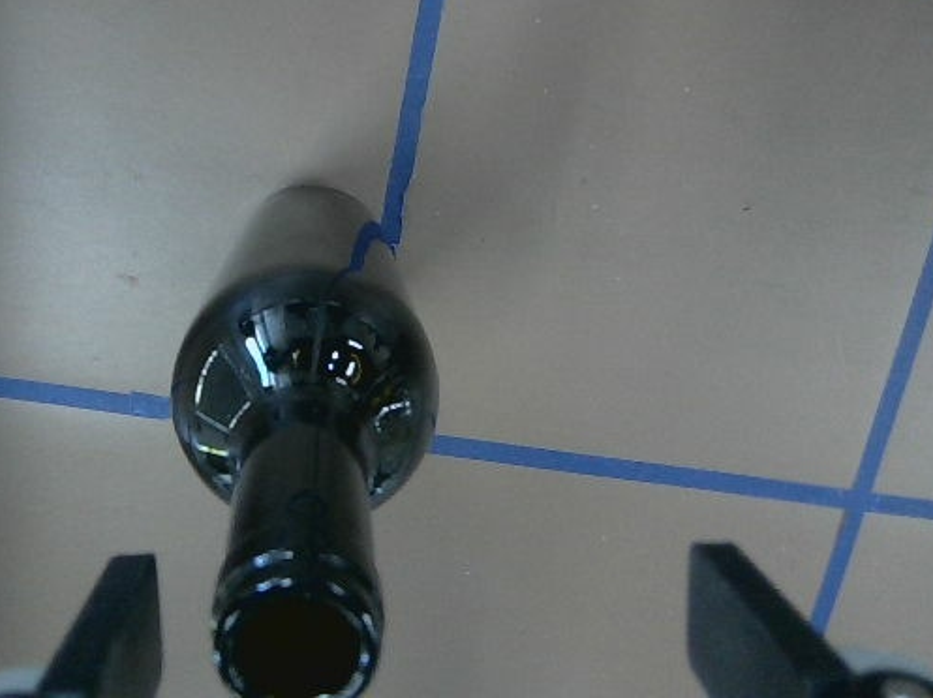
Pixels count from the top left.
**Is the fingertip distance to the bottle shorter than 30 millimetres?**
no

